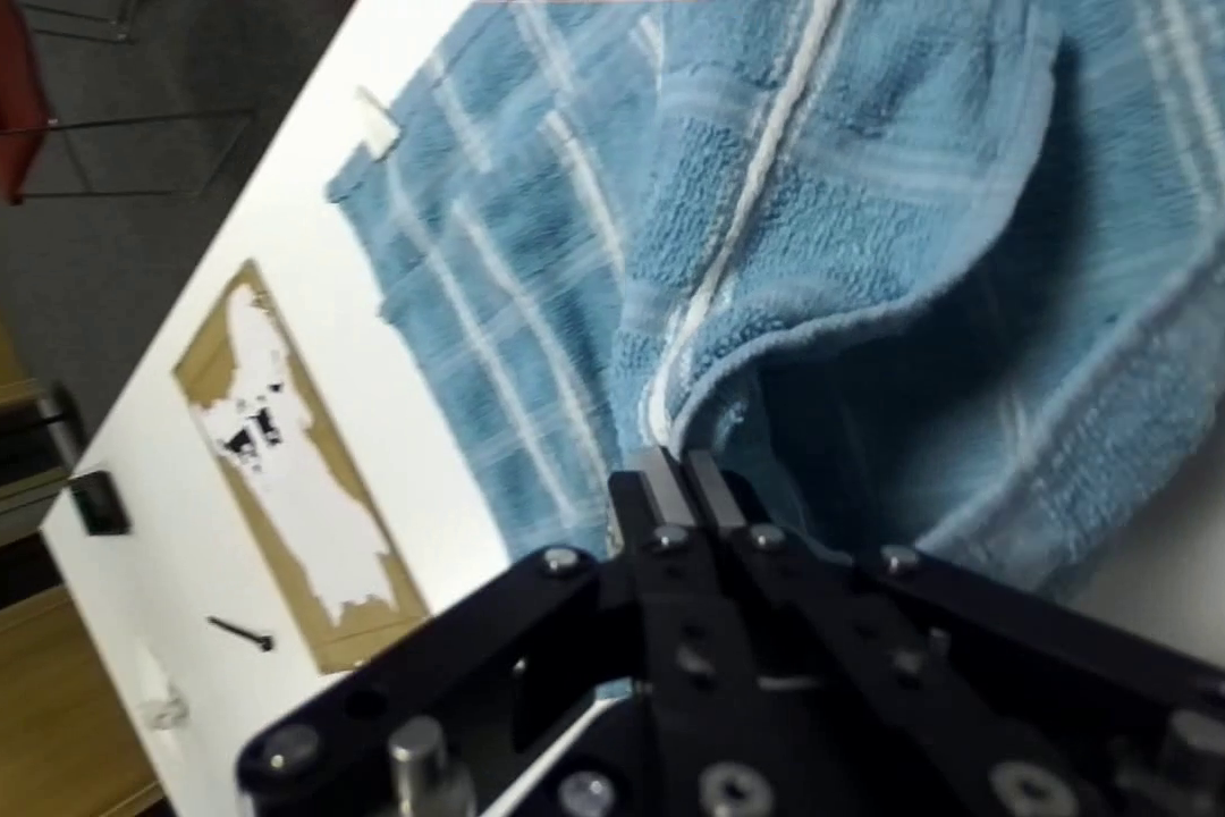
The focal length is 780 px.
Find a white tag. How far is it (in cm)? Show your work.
Position in the image: (380, 128)
Endpoints: (358, 88), (389, 150)
Size in the image = sqrt((389 - 358)^2 + (150 - 88)^2) = 69 px
Physical size: about 3.7 cm
Distance from the camera = focal length * physical size / size in the image = 780 * 3.7 / 69 = 41.8 cm
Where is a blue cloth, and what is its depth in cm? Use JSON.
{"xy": [834, 234], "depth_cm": 18.5}
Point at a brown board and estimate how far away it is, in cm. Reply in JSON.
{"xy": [269, 432], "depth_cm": 58.6}
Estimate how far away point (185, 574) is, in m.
0.83
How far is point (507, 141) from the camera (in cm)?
32.8
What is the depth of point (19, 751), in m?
3.04
